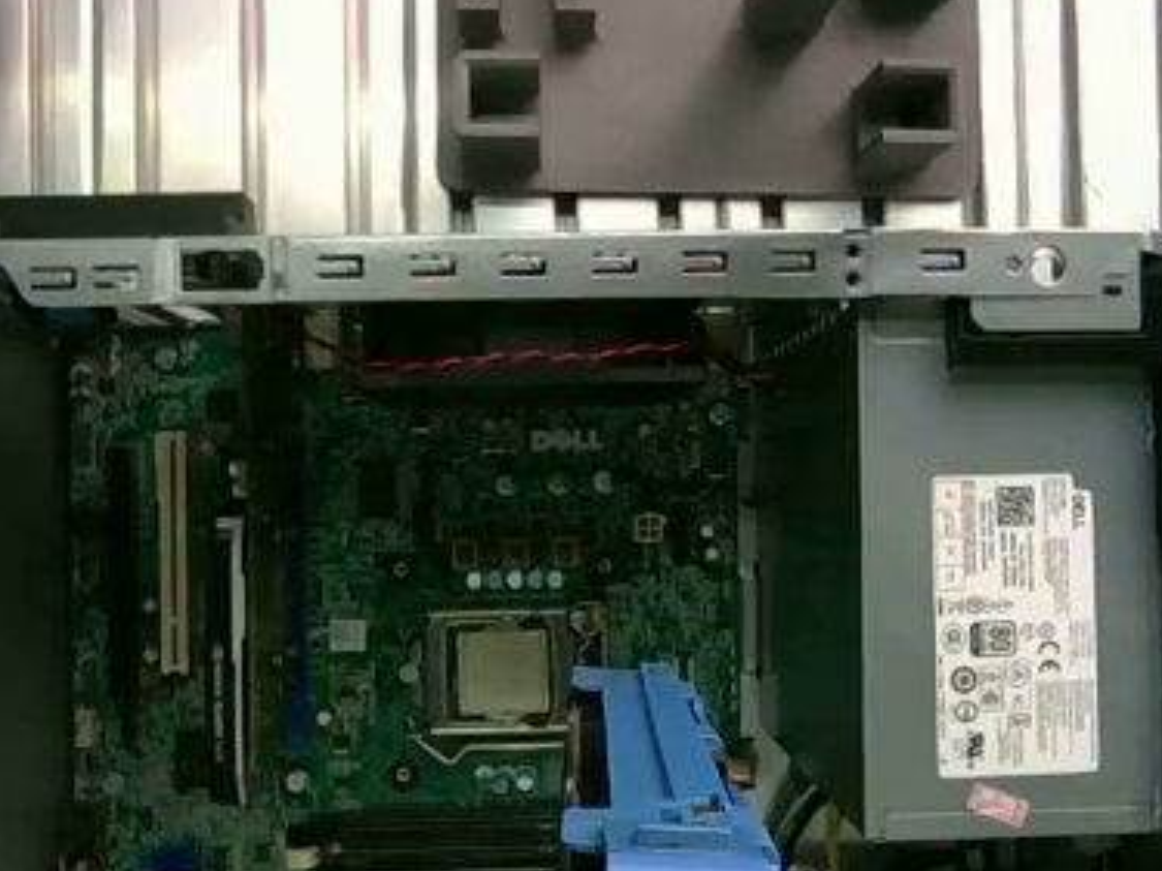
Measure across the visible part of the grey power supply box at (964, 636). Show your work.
True span ≈ 12.6 cm
Edge pixels: (956, 347), (971, 836)
Apparent span = √((971 - 956)² + (836 - 347)²) = 489 px
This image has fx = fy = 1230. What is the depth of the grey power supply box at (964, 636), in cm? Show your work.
Distance from the camera = focal length · true span / apparent span = 1230 · 12.6 / 489 = 31.7 cm
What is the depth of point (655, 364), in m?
0.316
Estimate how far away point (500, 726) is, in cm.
44.5
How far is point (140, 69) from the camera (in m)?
0.461
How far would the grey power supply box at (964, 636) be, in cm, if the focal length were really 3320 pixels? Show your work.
Distance from the camera = focal length · true span / apparent span = 3320 · 12.6 / 489 = 85.5 cm
